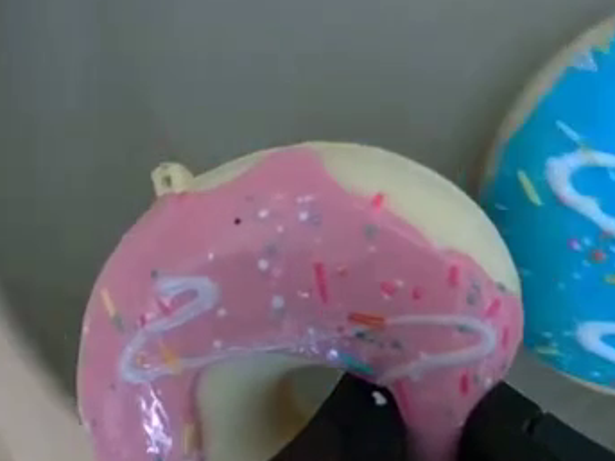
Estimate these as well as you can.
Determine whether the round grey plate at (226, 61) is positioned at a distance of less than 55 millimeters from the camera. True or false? False.
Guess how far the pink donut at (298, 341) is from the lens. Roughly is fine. Approximately 83 millimeters.
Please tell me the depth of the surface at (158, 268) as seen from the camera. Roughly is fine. Approximately 86 millimeters.
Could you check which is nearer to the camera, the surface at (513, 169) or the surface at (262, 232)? The surface at (262, 232).
